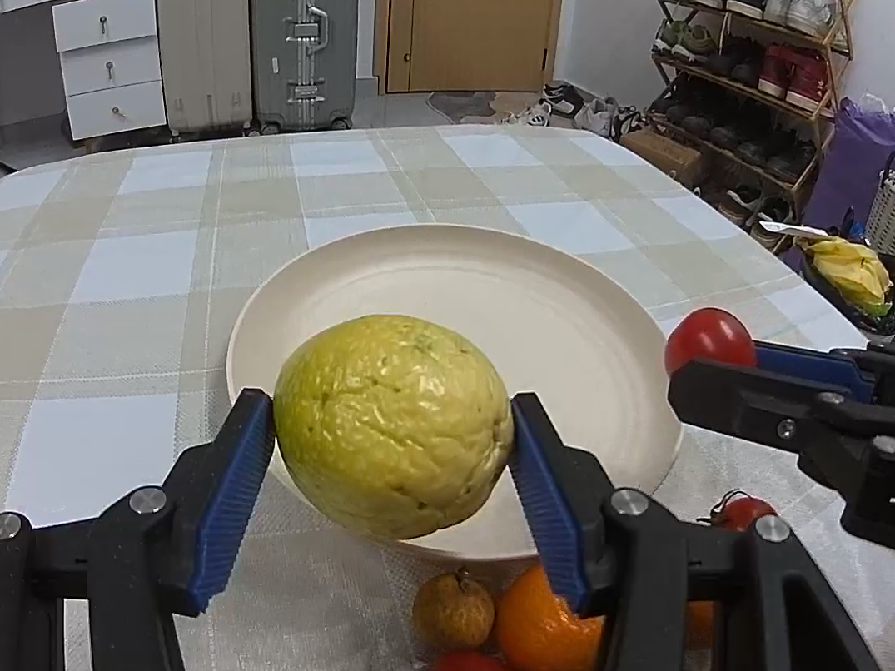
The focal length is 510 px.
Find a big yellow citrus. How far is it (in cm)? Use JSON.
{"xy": [394, 424], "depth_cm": 9.5}
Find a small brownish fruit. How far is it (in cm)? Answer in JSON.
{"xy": [454, 612], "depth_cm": 14.6}
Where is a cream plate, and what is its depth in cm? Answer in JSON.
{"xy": [569, 278], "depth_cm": 31.8}
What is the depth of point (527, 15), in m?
2.497
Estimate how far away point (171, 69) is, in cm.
161.4
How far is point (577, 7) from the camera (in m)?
2.526
